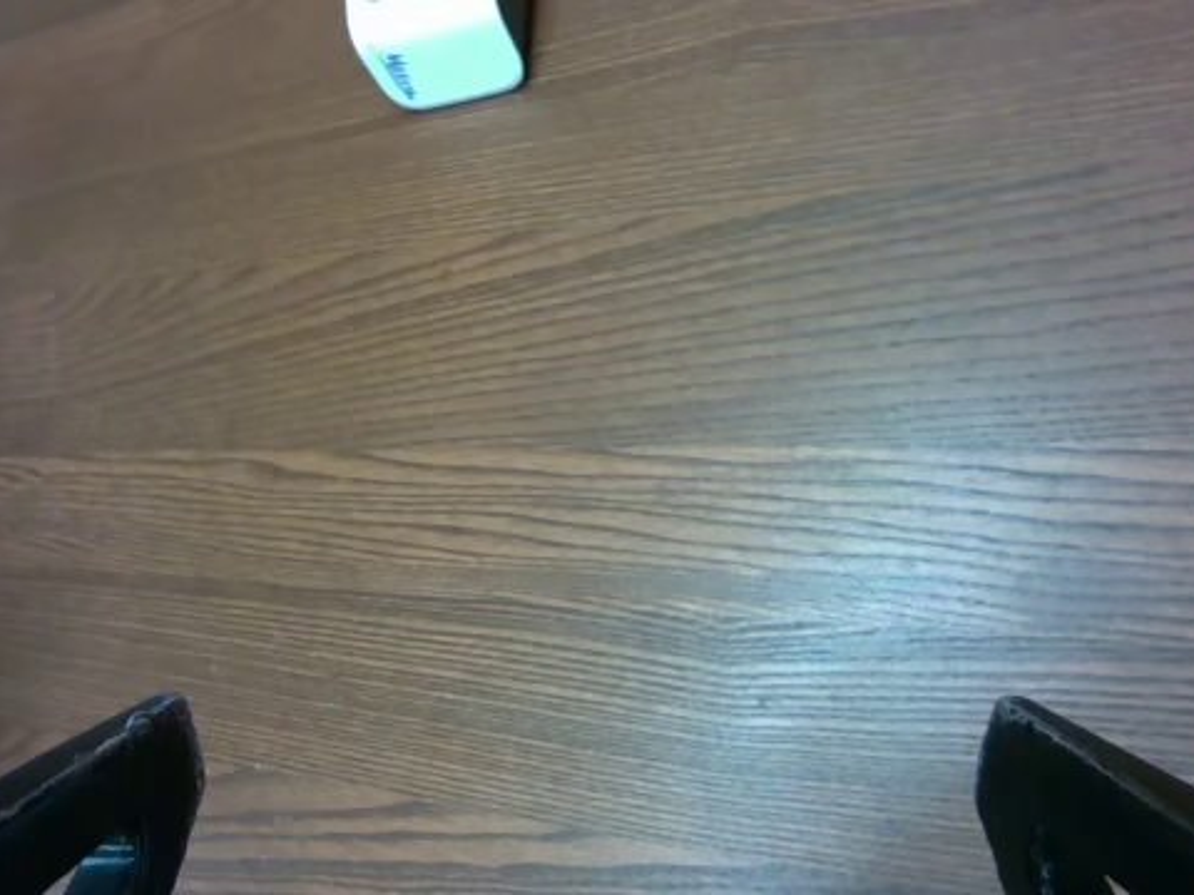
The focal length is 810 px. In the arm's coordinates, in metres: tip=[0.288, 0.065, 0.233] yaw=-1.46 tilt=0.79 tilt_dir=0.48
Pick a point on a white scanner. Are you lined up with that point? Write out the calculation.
White scanner: pixel (439, 48)
Going straight down, the gripper lands at: (802, 703)
Gap right in the image ≈ -0.163 m
Gap up in the image ≈ 0.334 m
Image right, in the arm's axes = (cos(yaw), sin(yaw)) = (cos(-1.46), sin(-1.46)) = (0.111, -0.994)
Image up, in the arm's axes = (-sin(yaw), cos(yaw)) = (0.994, 0.111)
Move = gap right · image right + gap up · image up = -0.163 · (0.111, -0.994) + 0.334 · (0.994, 0.111) = (0.314, 0.199) m
Goal = tip + move = (0.288, 0.065) + (0.314, 0.199) = (0.602, 0.264) m
Length of the move = √(0.314² + 0.199²) = 0.372 m
Lined up (within 0.02 m)? 0.372 ≥ 0.02, so no
